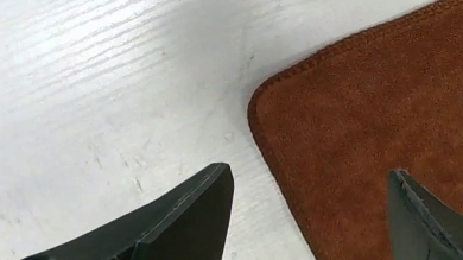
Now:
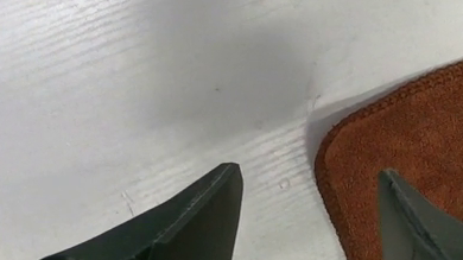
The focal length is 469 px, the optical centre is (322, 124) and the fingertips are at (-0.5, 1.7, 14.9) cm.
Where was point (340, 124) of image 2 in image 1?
[266, 83]
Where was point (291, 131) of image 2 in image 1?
[229, 90]
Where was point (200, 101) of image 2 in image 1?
[150, 65]
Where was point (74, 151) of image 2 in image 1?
[47, 108]
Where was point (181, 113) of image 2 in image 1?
[135, 76]
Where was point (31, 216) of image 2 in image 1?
[16, 166]
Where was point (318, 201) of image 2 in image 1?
[257, 153]
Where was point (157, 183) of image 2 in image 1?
[120, 137]
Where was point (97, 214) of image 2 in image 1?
[70, 163]
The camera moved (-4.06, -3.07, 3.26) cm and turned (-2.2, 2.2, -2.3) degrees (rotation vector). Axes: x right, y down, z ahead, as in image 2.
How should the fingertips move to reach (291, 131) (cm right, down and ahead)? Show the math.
Same point in image 1: (229, 90)
Lens distortion: small
Without the rotation = (229, 90) rotated by (2.2, -2.2, 2.3) degrees = (212, 67)
Parallax in x = 212 − 291 = -79 px
Pixels from centre = 212 − 322 = -110 px
Depth = (focal length × move right − pixels from centre × move ahead) / parallax = (469 × (-4.06) − (-110) × 3.26) / (-79) = (-1904.14 − (-358.6)) / (-79) = -1545.54 / (-79) = 19.6 cm
Right of the camera = (x − centre x) × depth / focal length = (291 − 322) × 19.6 / 469 = -1.3 cm
Down from the camera = (y − centre y) × depth / focal length = (131 − 124) × 19.6 / 469 = 0.3 cm
Offset = (right, down, depth) − fingertips = (-1.3, 0.3, 19.6) − (-0.5, 1.7, 14.9) = (-0.8, -1.4, 4.7) cm
Between the fingers? no
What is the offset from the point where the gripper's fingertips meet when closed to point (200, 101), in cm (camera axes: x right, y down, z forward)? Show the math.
Same point in image 1: (150, 65)
Lens distortion: small
Without the rotation = (150, 65) rotated by (2.2, -2.2, 2.3) degrees = (131, 38)
Parallax in x = 131 − 200 = -69 px
Pixels from centre = 131 − 322 = -191 px
Depth = (focal length × move right − pixels from centre × move ahead) / parallax = (469 × (-4.06) − (-191) × 3.26) / (-69) = (-1904.14 − (-622.66)) / (-69) = -1281.48 / (-69) = 18.6 cm
Right of the camera = (x − centre x) × depth / focal length = (200 − 322) × 18.6 / 469 = -4.8 cm
Down from the camera = (y − centre y) × depth / focal length = (101 − 124) × 18.6 / 469 = -0.9 cm
Offset = (right, down, depth) − fingertips = (-4.8, -0.9, 18.6) − (-0.5, 1.7, 14.9) = (-4.3, -2.6, 3.7) cm
Between the fingers? no
